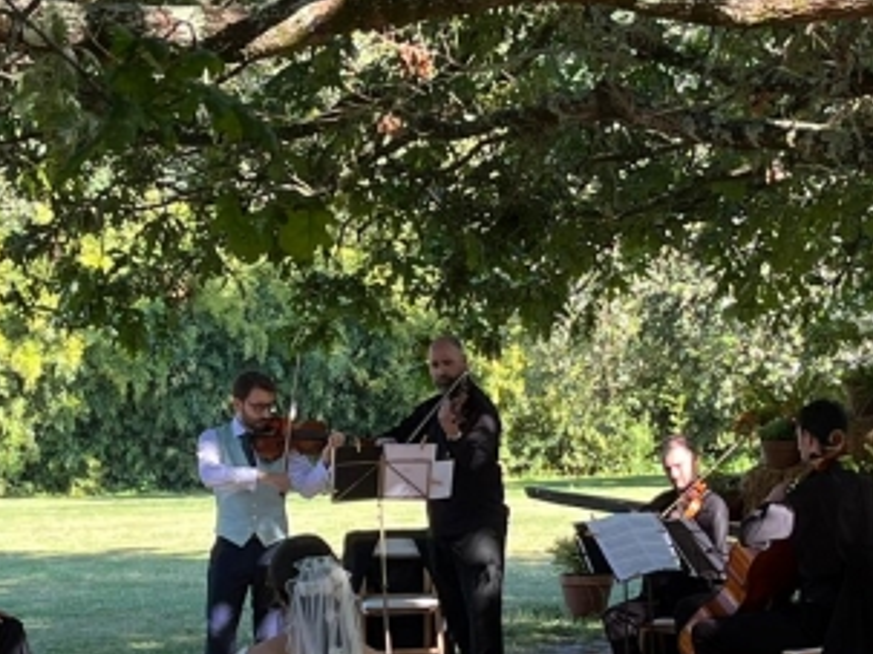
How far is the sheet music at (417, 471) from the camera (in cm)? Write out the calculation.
Opposite edges: (380, 471), (454, 471)
Physical size ≈ 38.7 cm
Size in pixels = 454 - 380 = 74 px
Focal length ≈ 2540 px
Depth = focal length * physical size / size in pixels = 2540 * 38.7 / 74 = 1328.4 cm
